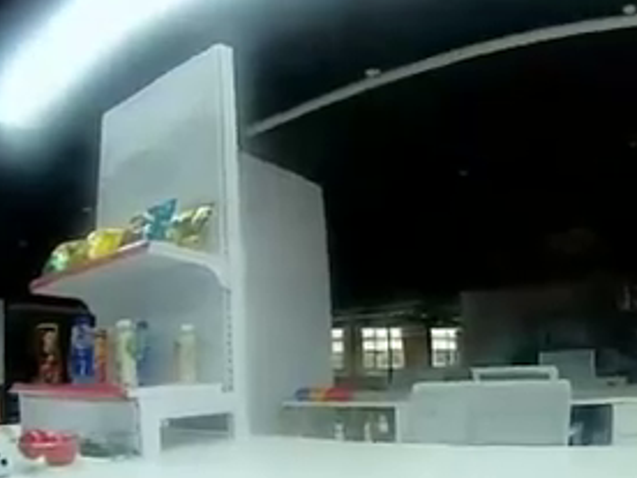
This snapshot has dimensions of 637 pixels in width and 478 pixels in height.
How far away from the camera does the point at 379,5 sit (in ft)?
8.546

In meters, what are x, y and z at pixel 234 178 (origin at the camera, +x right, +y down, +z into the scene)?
(-0.257, -0.192, 1.515)

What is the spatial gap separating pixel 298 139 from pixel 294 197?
49.4 cm

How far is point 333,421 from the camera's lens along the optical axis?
2.974 meters

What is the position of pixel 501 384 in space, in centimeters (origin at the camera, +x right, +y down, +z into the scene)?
(47.0, 33.3, 112.2)

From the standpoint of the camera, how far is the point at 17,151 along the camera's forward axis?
337.4 centimetres

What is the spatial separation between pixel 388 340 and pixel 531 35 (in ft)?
9.682

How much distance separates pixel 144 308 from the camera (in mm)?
1506

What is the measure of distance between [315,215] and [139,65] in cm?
194.9

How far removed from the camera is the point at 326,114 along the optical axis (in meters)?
3.713

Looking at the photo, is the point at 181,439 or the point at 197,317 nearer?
the point at 181,439

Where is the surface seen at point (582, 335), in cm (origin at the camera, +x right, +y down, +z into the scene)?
(231.8, 67.8, 373.0)

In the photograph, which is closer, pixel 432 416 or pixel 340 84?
pixel 432 416

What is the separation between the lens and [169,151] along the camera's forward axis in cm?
165.2

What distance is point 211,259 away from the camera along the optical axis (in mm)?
1354

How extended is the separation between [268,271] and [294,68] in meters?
1.446

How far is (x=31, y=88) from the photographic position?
2425 mm

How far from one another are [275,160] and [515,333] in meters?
2.587

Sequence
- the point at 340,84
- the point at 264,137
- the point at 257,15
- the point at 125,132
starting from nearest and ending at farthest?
the point at 125,132
the point at 257,15
the point at 340,84
the point at 264,137

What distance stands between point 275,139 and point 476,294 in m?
2.208

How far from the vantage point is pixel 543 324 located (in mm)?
3931

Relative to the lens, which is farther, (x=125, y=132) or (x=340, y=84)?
(x=340, y=84)

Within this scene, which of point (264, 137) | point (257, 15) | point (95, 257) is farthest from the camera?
point (264, 137)
